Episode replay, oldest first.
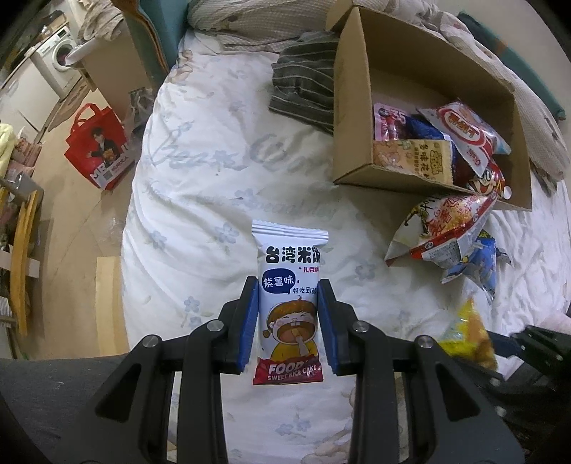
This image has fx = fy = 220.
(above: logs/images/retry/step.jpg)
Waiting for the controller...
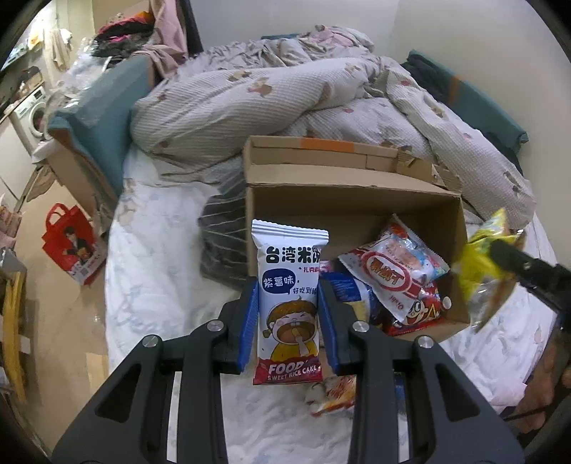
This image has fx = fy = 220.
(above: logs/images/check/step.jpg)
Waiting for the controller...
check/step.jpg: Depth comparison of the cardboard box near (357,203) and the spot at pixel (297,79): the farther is the spot at pixel (297,79).
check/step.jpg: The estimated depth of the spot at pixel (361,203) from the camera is 10 in.
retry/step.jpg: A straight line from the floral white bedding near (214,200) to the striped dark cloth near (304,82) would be 7 in long.
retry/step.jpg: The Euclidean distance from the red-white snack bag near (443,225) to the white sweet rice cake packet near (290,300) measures 6 in.
